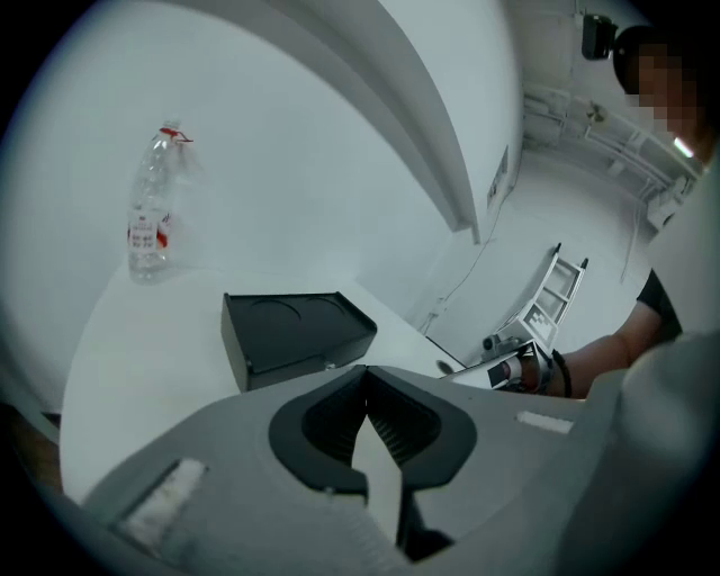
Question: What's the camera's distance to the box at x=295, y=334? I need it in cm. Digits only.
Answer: 22.6

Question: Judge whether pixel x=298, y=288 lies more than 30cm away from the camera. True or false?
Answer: True

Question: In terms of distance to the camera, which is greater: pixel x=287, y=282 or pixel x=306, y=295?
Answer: pixel x=287, y=282

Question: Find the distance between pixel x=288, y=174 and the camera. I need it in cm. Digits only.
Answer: 35.9

